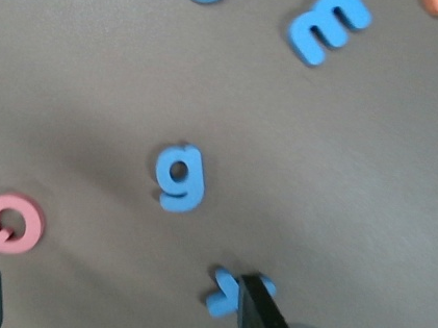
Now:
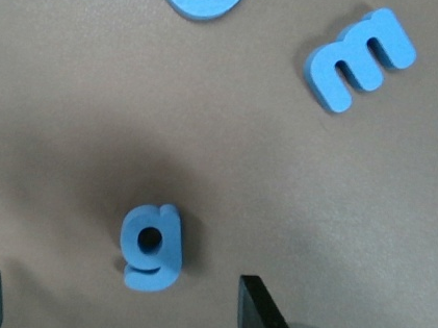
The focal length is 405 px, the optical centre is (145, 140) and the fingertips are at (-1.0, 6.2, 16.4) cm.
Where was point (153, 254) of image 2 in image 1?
[182, 182]
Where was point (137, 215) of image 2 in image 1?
[168, 153]
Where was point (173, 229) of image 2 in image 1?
[195, 161]
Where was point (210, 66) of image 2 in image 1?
[216, 36]
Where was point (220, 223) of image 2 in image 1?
[230, 155]
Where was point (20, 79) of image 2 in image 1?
[74, 56]
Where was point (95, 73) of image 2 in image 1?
[130, 48]
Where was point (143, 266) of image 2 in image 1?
[174, 191]
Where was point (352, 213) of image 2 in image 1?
[333, 145]
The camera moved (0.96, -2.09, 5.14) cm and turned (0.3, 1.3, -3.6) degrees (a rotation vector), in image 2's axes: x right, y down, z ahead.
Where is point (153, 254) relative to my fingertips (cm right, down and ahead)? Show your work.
Match in image 1: (182, 182)
Lens distortion: small
With the camera's turn undone = (182, 182) rotated by (-0.3, -1.3, 3.6) degrees = (170, 186)
Disparity in y = 186 - 254 = -68 px
Pixels from centre = 186 - 140 = 46 px
Depth = (focal length * move down - pixels from centre * move ahead) / disparity = (405 * (-2.09) - 46 * 5.14) / (-68) = (-846.45 - 236.44) / (-68) = -1082.89 / (-68) = 15.9 cm
Right of the camera = (x - centre x) * depth / focal length = (153 - 145) * 15.9 / 405 = 0.3 cm
Down from the camera = (y - centre y) * depth / focal length = (254 - 140) * 15.9 / 405 = 4.5 cm
Offset = (right, down, depth) - fingertips = (0.3, 4.5, 15.9) - (-1.0, 6.2, 16.4) = (1.3, -1.7, -0.5) cm
Would the fingertips close on that exact spot? maybe
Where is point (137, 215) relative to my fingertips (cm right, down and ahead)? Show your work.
Match in image 1: (168, 153)
Lens distortion: small
With the camera's turn undone = (168, 153) rotated by (-0.3, -1.3, 3.6) degrees = (158, 156)
Disparity in y = 156 - 215 = -59 px
Pixels from centre = 156 - 140 = 16 px
Depth = (focal length * move down - pixels from centre * move ahead) / disparity = (405 * (-2.09) - 16 * 5.14) / (-59) = (-846.45 - 82.24) / (-59) = -928.69 / (-59) = 15.7 cm
Right of the camera = (x - centre x) * depth / focal length = (137 - 145) * 15.7 / 405 = -0.3 cm
Down from the camera = (y - centre y) * depth / focal length = (215 - 140) * 15.7 / 405 = 2.9 cm
Offset = (right, down, depth) - fingertips = (-0.3, 2.9, 15.7) - (-1.0, 6.2, 16.4) = (0.7, -3.3, -0.7) cm
Would the fingertips close on that exact spot? no
